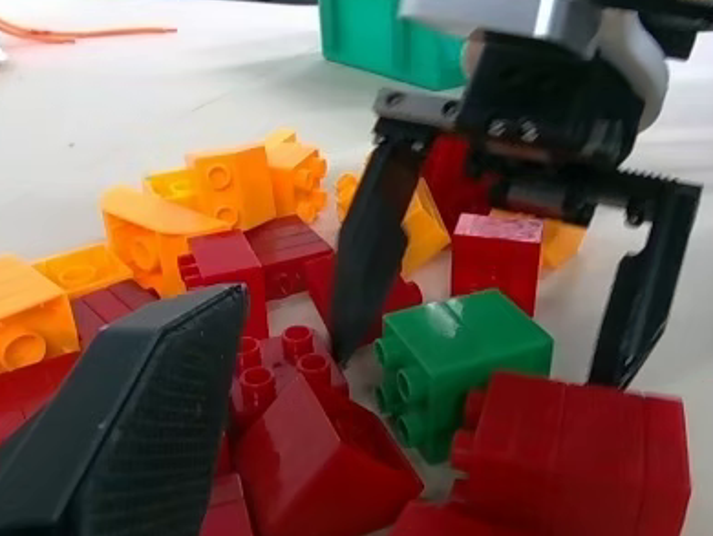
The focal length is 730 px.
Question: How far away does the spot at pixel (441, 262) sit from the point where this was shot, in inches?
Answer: Approx. 11.7 in.

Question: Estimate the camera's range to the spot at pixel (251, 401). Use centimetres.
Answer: Approx. 18.3 cm.

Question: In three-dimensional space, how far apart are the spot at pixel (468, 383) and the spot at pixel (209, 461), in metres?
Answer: Approx. 0.109 m.

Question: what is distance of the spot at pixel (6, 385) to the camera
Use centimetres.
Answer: Approx. 19.6 cm.

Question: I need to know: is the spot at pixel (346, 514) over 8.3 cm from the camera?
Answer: Yes.

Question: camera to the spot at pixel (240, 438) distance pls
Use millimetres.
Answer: Approx. 180 mm.

